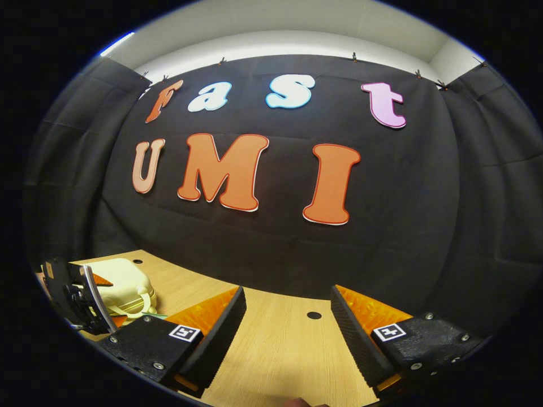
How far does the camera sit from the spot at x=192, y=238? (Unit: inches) 27.7 inches
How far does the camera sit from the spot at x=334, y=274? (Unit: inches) 23.7 inches
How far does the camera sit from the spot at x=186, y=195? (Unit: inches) 27.1 inches
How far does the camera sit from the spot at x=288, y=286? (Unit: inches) 25.8 inches
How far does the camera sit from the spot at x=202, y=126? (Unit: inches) 27.2 inches
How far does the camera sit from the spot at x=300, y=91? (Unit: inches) 23.4 inches
